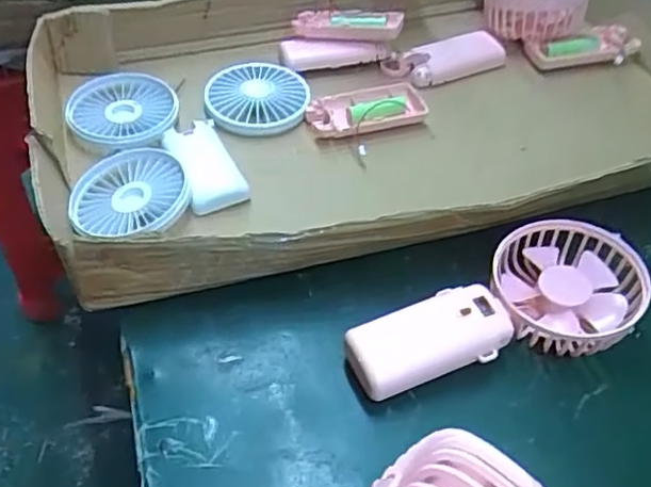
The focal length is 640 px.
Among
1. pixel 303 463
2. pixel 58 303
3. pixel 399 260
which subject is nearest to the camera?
pixel 303 463

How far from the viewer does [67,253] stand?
375mm

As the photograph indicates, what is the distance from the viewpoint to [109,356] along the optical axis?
1.20 metres

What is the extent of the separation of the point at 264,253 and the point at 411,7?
14.82 inches

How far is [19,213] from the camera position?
1174 millimetres

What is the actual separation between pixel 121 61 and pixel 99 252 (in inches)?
10.51

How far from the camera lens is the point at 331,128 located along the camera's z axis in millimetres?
524

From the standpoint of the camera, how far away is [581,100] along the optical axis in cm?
55.2

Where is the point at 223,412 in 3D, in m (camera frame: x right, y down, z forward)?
(-0.059, 0.098, 0.363)

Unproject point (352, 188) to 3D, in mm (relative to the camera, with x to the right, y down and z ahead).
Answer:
(19, -41, 493)

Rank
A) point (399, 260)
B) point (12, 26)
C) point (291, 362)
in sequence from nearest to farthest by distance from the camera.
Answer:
point (291, 362)
point (399, 260)
point (12, 26)

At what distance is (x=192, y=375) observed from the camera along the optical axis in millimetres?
377

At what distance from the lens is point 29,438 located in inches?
43.11

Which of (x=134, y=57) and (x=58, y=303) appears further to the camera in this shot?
(x=58, y=303)

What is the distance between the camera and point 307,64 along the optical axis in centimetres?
57.8

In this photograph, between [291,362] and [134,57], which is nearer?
[291,362]

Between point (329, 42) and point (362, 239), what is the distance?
0.24 metres

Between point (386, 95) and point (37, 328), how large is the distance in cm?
95.9

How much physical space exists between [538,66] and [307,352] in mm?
364

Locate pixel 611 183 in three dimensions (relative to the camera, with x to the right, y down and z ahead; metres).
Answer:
(0.192, -0.039, 0.453)

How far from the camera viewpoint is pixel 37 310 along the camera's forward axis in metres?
1.22

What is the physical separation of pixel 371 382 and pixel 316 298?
77 millimetres
